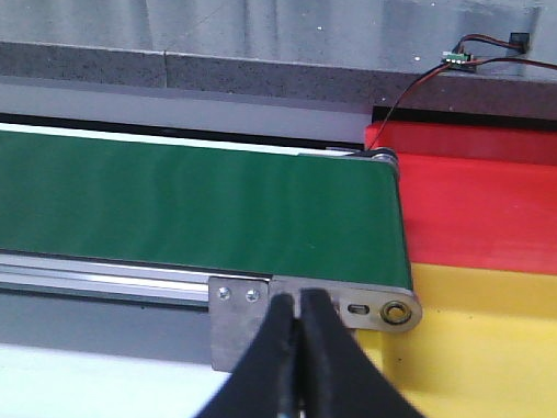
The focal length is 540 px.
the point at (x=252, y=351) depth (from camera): 8.9 cm.
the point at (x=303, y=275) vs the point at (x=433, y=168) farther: The point at (x=433, y=168).
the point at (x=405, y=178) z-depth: 53.5 cm.
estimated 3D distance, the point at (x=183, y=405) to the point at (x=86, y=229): 11.6 cm.
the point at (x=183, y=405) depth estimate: 30.8 cm.
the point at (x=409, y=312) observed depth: 28.7 cm.
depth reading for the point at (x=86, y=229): 32.6 cm.
